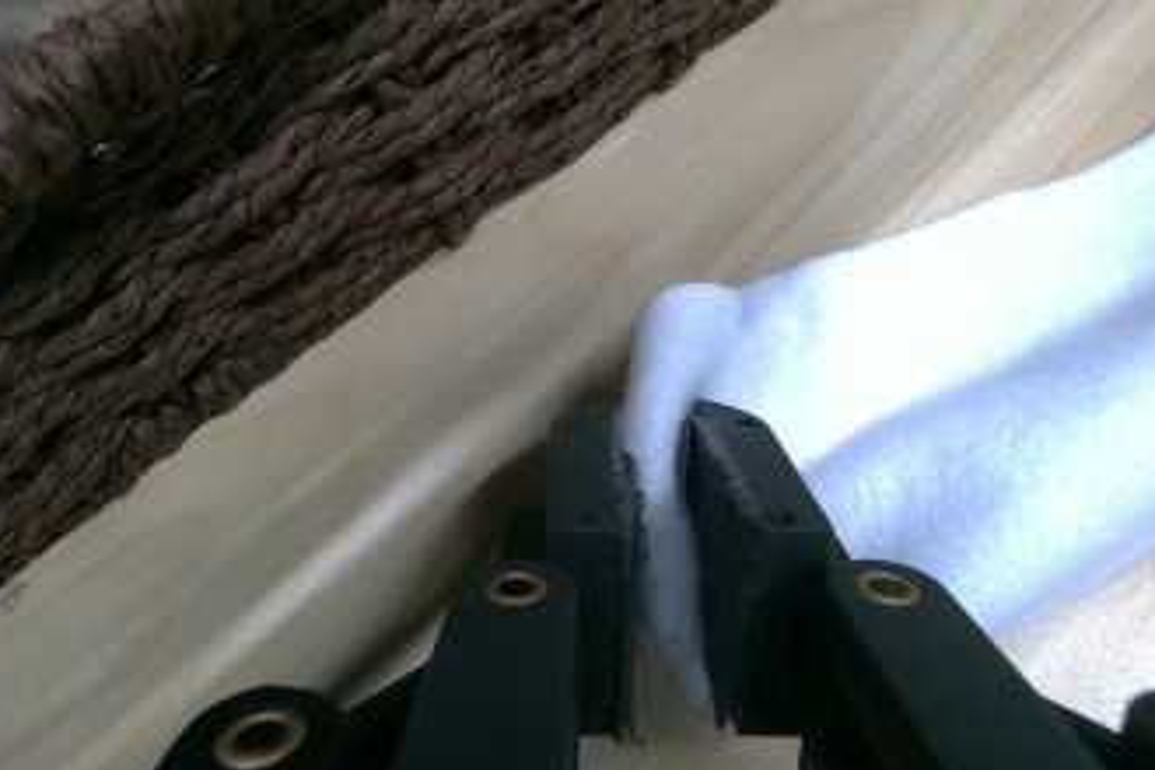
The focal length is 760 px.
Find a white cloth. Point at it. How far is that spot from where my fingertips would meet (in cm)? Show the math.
Where the fingertips would meet: at (652, 471), depth: about 11.4 cm
White cloth: at (1034, 376), depth: about 9.7 cm
Forward = object depth - fingertip depth = 9.7 - 11.4 = -1.7 cm
Right of the fingertips: about 4.8 cm
Down from the fingertips: about -1.3 cm
Total distance = sqrt(forward^2 + right^2 + down^2) = sqrt((-1.7)^2 + 4.8^2 + (-1.3)^2) = 5.3 cm
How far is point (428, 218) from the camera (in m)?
0.123
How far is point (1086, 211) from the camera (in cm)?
11.3
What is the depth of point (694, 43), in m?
0.140
